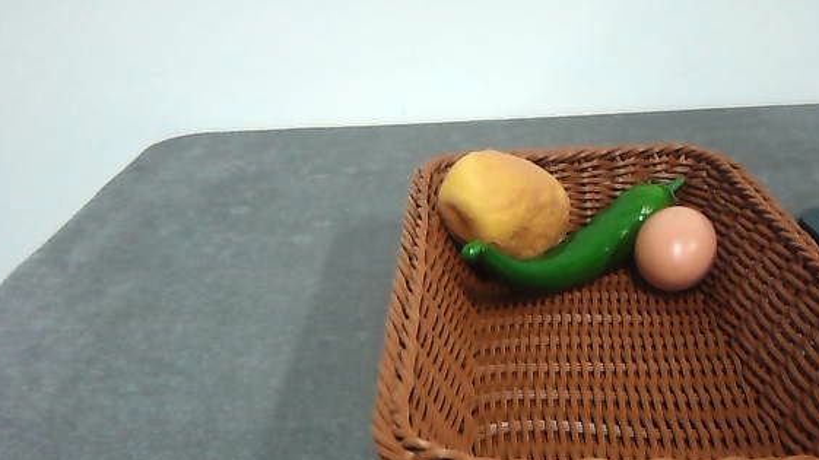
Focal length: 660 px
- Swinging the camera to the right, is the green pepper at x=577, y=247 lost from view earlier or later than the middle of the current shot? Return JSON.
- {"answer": "later"}
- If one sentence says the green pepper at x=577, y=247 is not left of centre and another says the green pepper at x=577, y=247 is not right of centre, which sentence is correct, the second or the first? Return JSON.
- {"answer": "the first"}
